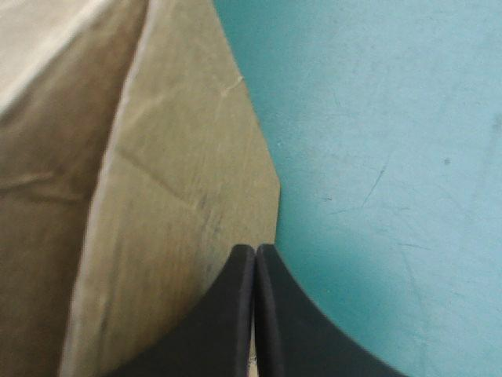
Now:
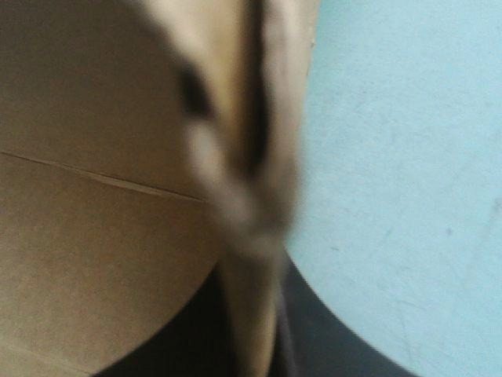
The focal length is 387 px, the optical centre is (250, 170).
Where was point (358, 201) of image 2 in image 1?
[344, 146]
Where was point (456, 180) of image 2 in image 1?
[450, 102]
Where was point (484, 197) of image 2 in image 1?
[483, 116]
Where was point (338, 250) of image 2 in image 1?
[329, 201]
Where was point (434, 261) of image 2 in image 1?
[433, 195]
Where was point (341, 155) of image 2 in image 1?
[320, 100]
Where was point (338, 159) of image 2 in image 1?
[317, 104]
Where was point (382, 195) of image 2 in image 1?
[369, 134]
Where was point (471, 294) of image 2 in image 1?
[478, 224]
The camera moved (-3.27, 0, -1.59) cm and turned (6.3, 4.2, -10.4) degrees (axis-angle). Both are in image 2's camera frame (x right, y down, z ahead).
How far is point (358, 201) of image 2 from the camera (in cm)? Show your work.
In image 1: (344, 146)
Lens distortion: small
Without the rotation = (344, 146) rotated by (-6.3, -4.2, 10.4) degrees = (314, 203)
Parallax in x = 314 - 358 = -44 px
Pixels from centre = 314 - 250 = 64 px
Depth = (focal length * move right - pixels from centre * move ahead) / parallax = (387 * (-3.27) - 64 * (-1.59)) / (-44) = (-1265.49 - (-101.76)) / (-44) = -1163.73 / (-44) = 26.4 cm
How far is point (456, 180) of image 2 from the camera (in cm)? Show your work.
In image 1: (450, 102)
Lens distortion: small
Without the rotation = (450, 102) rotated by (-6.3, -4.2, 10.4) degrees = (419, 180)
Parallax in x = 419 - 456 = -37 px
Pixels from centre = 419 - 250 = 169 px
Depth = (focal length * move right - pixels from centre * move ahead) / parallax = (387 * (-3.27) - 169 * (-1.59)) / (-37) = (-1265.49 - (-268.71)) / (-37) = -996.78 / (-37) = 26.9 cm
